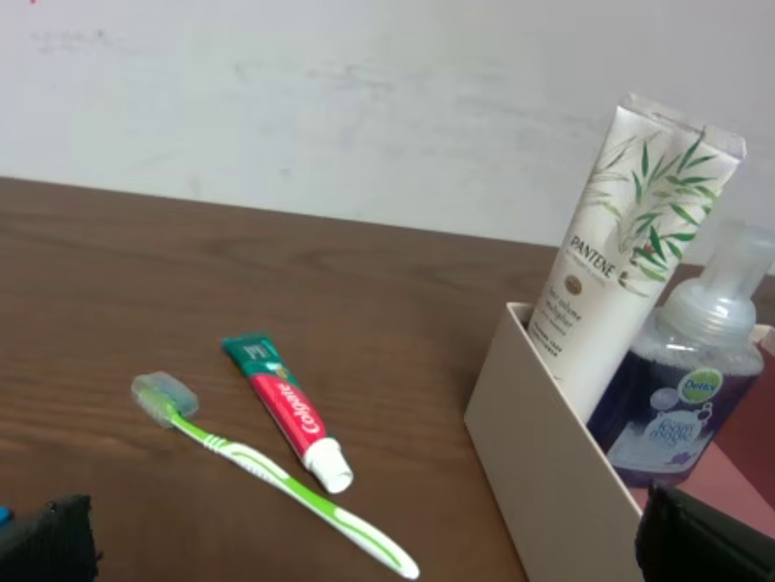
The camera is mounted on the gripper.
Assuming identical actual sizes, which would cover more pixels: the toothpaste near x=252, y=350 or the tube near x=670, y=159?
The tube
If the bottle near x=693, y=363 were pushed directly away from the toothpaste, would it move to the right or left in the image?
Right
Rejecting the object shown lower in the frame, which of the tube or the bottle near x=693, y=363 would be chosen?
The tube
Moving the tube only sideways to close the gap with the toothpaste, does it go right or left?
Left
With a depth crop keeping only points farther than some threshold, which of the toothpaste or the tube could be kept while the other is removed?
The toothpaste
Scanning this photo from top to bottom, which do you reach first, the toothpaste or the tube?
The tube
